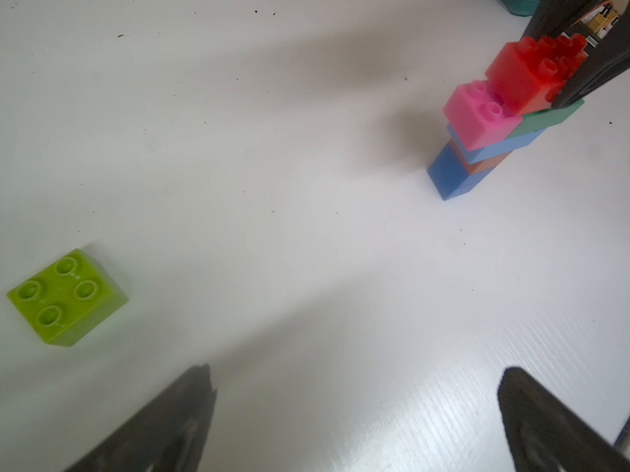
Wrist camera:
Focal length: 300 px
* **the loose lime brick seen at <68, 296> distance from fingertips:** 5.9 in
